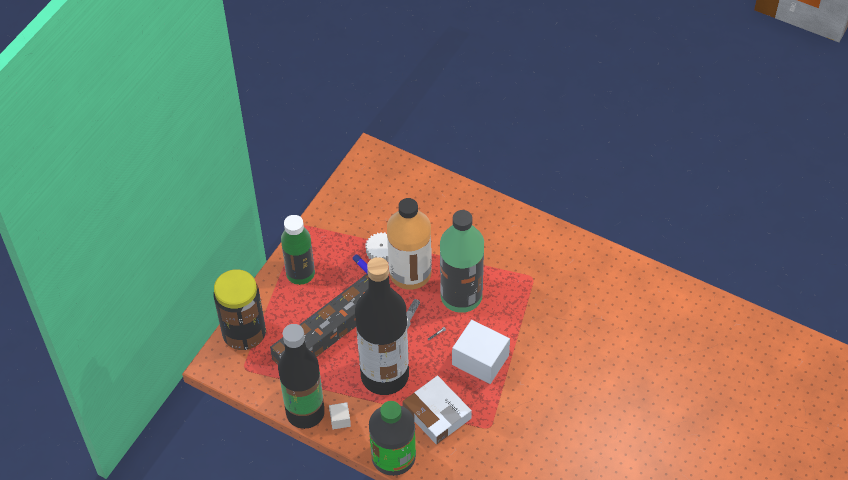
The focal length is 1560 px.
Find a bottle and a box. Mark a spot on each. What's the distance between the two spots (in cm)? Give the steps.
Bottle: at (409, 246), depth ≈ 243.9 cm
Box: at (480, 351), depth ≈ 240.8 cm
Gap across the image ≈ 19.5 cm
Depth gap = 243.9 - 240.8 = 3.1 cm
Distance = √(gap across the image² + depth gap²) = √(19.5² + 3.1²) = 19.7 cm
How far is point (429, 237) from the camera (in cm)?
245.7
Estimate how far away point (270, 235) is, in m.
3.368
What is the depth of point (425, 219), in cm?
244.6
